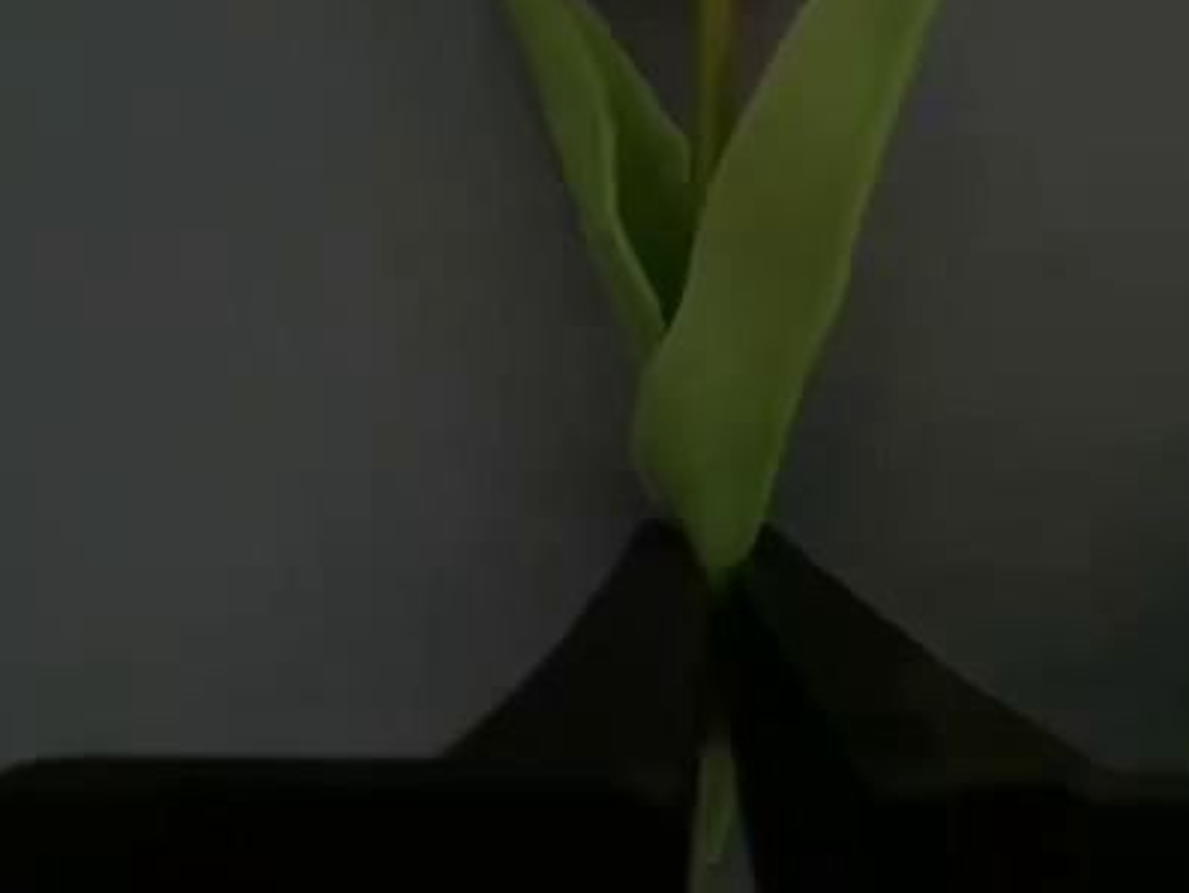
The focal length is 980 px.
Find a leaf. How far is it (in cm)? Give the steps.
Pixel: (726, 373)
Edge pixels: (721, 163), (859, 212)
Size in the image = √((859 − 721)² + (212 − 163)²) = 146 px
Actual size ≈ 1.4 cm
Distance from the camera = focal length × actual size ÷ size in the image = 980 × 1.4 ÷ 146 = 9.4 cm
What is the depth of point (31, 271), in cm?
12.8
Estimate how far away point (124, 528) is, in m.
0.125
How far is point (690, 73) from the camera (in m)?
0.117
